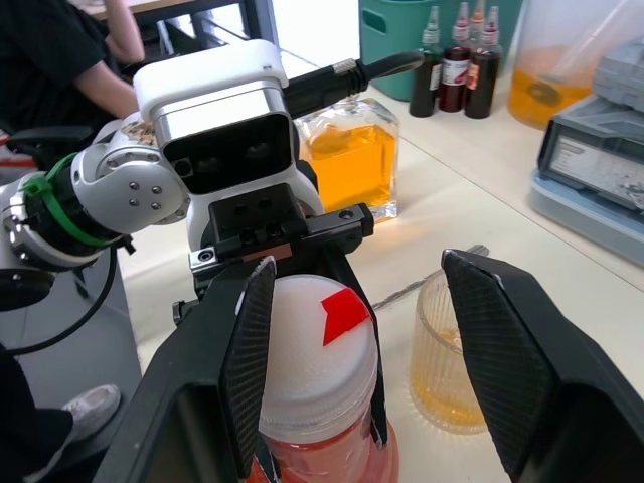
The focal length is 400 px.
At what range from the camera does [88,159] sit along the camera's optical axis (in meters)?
0.210

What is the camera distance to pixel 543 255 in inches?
14.53

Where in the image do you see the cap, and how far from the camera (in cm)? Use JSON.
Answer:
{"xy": [317, 348], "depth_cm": 10.3}

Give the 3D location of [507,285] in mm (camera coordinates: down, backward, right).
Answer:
(9, -72, 34)

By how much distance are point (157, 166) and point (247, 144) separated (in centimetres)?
10.4

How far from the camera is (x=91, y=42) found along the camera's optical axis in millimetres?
903

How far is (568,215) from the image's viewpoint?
377mm

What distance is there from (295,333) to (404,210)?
346 millimetres

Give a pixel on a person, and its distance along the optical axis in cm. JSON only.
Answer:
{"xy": [61, 61], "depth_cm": 87.0}

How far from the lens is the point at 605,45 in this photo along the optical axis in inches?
17.68

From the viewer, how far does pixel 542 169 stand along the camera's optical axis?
1.332ft

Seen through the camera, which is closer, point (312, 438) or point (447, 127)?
point (312, 438)

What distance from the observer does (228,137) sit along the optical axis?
11.6 cm

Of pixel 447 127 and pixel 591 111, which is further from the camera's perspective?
pixel 447 127

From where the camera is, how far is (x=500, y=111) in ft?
1.932

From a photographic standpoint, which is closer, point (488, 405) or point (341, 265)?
point (488, 405)

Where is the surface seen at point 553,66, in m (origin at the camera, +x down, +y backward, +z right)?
(-0.212, -0.484, 0.288)

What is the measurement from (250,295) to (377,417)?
0.259 feet

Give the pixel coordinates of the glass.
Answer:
[451,362]

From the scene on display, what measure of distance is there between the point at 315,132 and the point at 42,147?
0.870 m
